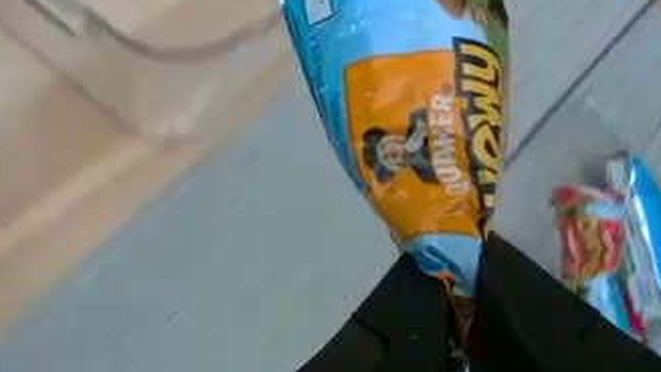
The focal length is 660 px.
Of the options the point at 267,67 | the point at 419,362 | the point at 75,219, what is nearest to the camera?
the point at 419,362

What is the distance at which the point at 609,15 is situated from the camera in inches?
17.59

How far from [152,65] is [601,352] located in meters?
0.320

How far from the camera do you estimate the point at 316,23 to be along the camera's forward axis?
0.099 metres

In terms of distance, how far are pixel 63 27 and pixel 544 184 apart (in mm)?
283

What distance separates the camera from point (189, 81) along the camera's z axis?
13.85 inches

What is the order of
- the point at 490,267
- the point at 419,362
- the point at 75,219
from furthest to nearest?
the point at 75,219
the point at 490,267
the point at 419,362

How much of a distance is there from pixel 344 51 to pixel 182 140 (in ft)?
0.839

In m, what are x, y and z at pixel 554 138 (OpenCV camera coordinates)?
(0.139, -0.030, 0.398)

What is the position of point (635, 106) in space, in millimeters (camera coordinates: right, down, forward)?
(204, -53, 423)

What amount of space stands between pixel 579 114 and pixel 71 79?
0.982 feet

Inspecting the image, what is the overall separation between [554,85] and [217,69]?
21.3cm

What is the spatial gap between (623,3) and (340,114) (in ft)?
1.422

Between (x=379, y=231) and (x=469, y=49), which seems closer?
(x=469, y=49)

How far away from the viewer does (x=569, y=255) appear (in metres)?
0.317

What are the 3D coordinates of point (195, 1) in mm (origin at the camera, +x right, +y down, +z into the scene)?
(-77, -105, 371)

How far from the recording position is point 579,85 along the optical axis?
41.7 cm

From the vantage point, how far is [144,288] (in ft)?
1.013

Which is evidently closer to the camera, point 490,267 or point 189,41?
point 490,267

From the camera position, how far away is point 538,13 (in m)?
0.430

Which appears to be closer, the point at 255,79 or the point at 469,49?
the point at 469,49

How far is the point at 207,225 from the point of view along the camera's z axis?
327 mm

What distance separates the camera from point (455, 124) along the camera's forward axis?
0.301ft
